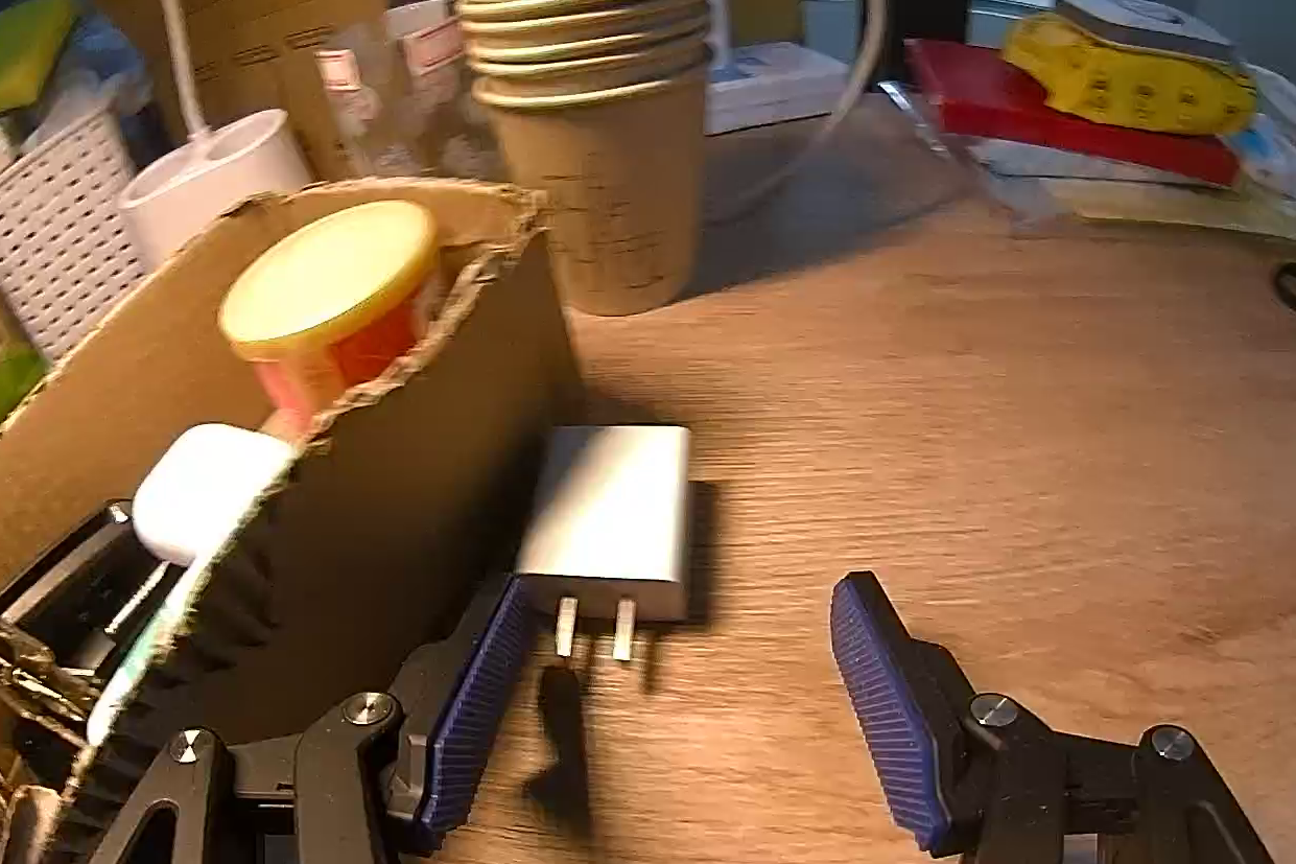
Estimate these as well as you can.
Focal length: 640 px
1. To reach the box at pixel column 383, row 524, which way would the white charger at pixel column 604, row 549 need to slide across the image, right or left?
Left.
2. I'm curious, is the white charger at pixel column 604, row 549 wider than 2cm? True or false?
True.
